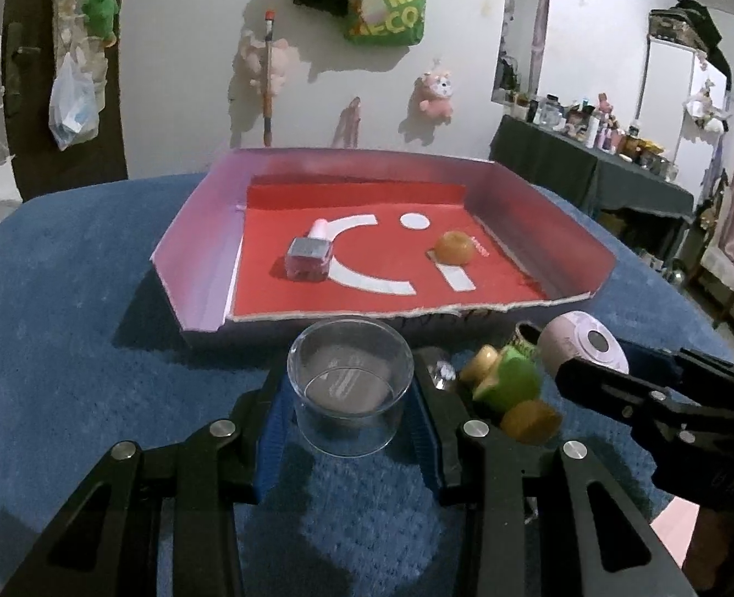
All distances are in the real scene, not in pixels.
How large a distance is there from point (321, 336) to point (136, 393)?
136 millimetres

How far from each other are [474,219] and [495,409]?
0.273m

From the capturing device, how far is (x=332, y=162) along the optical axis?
13.61 inches

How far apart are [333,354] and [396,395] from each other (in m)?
0.024

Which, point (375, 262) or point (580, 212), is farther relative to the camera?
point (580, 212)

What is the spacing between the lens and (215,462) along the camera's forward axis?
6.4 centimetres

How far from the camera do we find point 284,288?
0.250 m

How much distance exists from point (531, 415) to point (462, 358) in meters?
0.073

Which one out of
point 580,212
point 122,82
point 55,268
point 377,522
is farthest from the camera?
point 122,82

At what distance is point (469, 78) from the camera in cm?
132.9

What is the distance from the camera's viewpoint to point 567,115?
4.532 feet

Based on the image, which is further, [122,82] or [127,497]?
[122,82]

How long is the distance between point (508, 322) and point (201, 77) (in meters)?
1.489

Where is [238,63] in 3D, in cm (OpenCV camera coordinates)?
(-51.5, -96.0, 107.2)

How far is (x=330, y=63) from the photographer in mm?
1173

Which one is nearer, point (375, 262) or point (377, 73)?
point (375, 262)

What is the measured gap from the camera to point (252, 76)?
1073 mm

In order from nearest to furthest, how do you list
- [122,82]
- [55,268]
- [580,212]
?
[55,268], [580,212], [122,82]

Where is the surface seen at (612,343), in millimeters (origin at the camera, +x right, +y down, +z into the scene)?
(124, 25, 137)

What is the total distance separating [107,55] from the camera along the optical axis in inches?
30.37

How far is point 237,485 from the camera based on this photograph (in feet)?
0.210

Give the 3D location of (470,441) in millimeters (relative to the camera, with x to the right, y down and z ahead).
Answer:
(26, 35, 76)

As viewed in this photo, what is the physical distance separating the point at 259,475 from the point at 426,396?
51 millimetres
